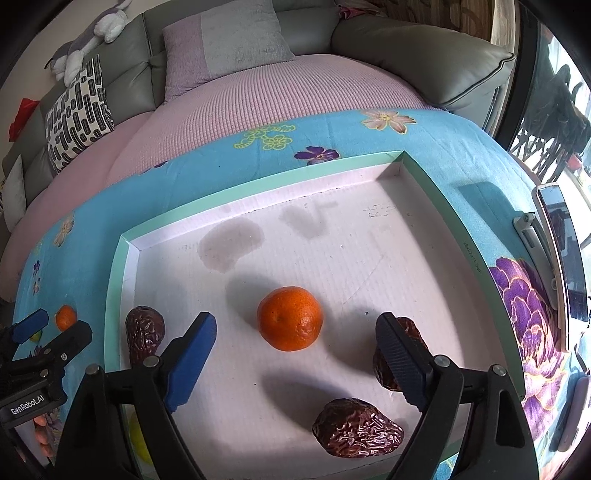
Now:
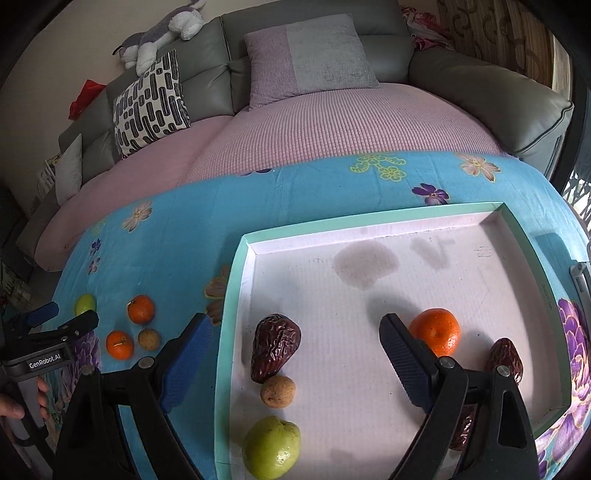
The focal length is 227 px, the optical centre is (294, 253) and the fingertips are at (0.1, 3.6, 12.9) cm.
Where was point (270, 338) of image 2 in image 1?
[131, 330]
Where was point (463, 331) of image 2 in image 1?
[342, 310]
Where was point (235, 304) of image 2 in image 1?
[116, 302]
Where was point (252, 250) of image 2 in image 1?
[135, 247]
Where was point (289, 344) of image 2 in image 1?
[147, 334]
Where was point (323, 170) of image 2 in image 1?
[208, 153]
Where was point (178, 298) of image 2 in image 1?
[91, 302]
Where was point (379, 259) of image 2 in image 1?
[243, 236]
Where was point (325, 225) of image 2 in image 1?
[187, 209]
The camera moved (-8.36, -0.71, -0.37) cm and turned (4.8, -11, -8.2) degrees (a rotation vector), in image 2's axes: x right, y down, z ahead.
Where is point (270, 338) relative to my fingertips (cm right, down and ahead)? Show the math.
In image 1: (131, 330)
Lens distortion: too large to triangulate
Depth by eye ≈ 15.1 cm
Right of the camera ≈ -1.7 cm
Down from the camera ≈ 5.9 cm
Offset = (right, down, depth) - fingertips = (-1.7, 5.9, 15.1) - (0.1, 3.6, 12.9) = (-1.8, 2.3, 2.2) cm
Between the fingers? no
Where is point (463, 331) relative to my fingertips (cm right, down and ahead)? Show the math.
In image 1: (342, 310)
Lens distortion: too large to triangulate
Depth by eye ≈ 13.9 cm
Right of the camera ≈ 13.7 cm
Down from the camera ≈ 6.3 cm
Offset = (right, down, depth) - fingertips = (13.7, 6.3, 13.9) - (0.1, 3.6, 12.9) = (13.6, 2.7, 1.0) cm
Between the fingers? no
